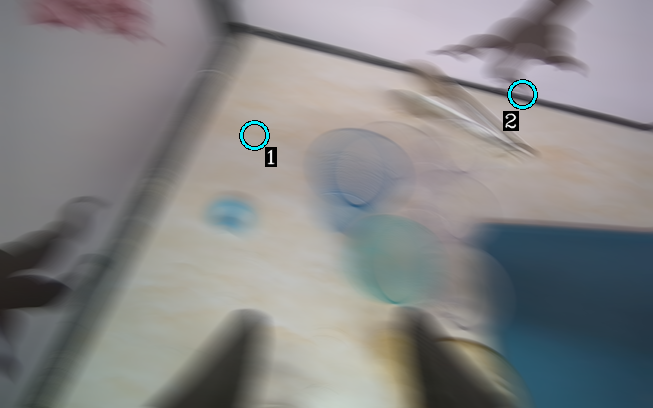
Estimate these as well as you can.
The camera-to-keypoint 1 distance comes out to thirty-nine centimetres.
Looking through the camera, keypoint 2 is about fifty centimetres away.
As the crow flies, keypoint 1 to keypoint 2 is fifty-seven centimetres.
